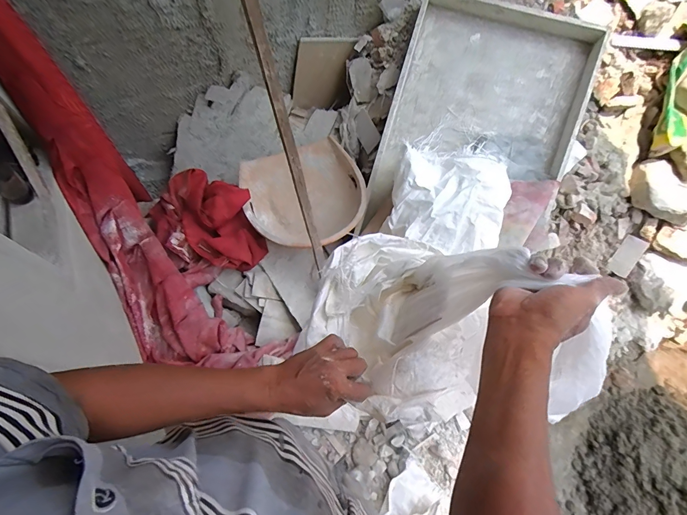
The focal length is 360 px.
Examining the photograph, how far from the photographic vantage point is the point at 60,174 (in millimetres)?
1022

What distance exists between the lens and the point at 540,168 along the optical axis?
129.1 centimetres

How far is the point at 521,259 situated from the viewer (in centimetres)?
39.0

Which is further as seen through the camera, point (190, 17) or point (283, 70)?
point (283, 70)

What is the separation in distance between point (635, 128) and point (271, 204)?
55.35 inches

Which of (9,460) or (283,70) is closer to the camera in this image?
(9,460)

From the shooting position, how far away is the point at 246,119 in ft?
4.710

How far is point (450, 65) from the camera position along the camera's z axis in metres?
1.301

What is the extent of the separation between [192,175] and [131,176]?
221 millimetres

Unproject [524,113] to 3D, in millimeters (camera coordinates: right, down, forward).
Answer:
(640, -509, 1284)

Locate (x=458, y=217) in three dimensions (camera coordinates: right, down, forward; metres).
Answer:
(0.342, -0.118, 1.081)

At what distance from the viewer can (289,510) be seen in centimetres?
35.1

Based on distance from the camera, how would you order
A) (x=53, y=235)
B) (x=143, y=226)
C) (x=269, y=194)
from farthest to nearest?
(x=269, y=194)
(x=143, y=226)
(x=53, y=235)

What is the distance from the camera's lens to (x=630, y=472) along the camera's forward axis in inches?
54.37

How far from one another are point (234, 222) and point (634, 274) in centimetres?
153.0

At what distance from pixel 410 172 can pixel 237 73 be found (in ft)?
2.547

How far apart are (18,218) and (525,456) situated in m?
1.177

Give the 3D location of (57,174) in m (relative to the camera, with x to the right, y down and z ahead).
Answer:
(-0.806, -0.234, 1.022)

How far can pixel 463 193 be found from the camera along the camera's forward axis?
42.19 inches

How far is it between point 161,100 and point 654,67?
1822mm

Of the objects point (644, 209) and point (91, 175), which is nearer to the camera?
point (91, 175)

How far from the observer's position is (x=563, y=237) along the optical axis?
1392mm

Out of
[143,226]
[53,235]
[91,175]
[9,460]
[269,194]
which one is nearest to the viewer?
[9,460]
